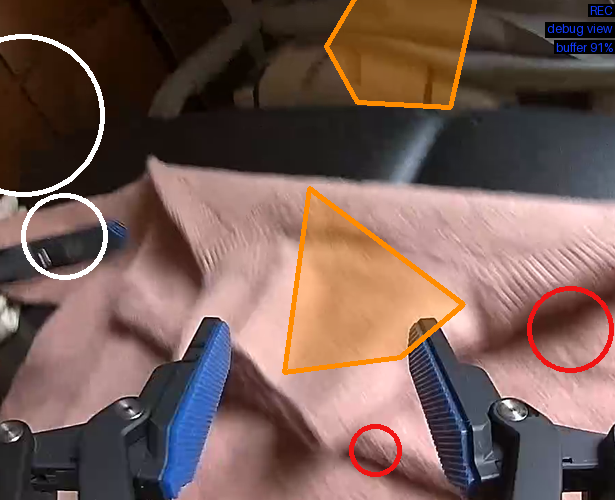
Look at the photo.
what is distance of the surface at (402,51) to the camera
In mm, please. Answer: 535
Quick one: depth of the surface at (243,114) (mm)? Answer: 458
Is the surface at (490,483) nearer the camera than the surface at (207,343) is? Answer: Yes.
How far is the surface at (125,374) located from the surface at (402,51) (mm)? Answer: 520
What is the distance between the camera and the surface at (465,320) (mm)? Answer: 179
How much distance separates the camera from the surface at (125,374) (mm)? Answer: 258
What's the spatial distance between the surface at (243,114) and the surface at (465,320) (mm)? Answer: 363
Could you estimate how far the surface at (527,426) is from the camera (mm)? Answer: 71
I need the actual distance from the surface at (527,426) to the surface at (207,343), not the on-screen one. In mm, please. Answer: 80
